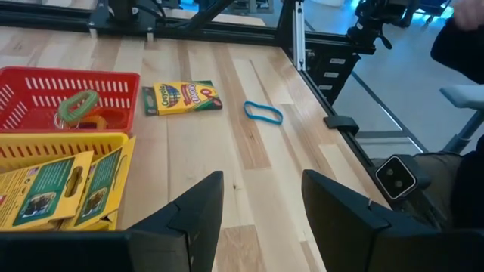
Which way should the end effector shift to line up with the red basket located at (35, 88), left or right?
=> Left.
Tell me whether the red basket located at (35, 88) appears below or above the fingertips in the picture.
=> Above.
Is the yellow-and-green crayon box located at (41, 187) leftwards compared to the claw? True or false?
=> True.
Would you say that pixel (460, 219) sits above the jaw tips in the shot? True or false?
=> False.
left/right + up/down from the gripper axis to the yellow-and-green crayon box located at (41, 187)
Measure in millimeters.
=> Left: 189 millimeters; down: 59 millimeters.
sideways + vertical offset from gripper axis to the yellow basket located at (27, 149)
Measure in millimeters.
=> Left: 219 millimeters; down: 35 millimeters.
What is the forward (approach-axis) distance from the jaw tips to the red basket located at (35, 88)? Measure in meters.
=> 0.213 meters.
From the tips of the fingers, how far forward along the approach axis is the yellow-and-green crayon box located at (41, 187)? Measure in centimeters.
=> 8.9 centimeters.
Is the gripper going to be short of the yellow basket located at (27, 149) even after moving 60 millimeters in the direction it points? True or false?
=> True.
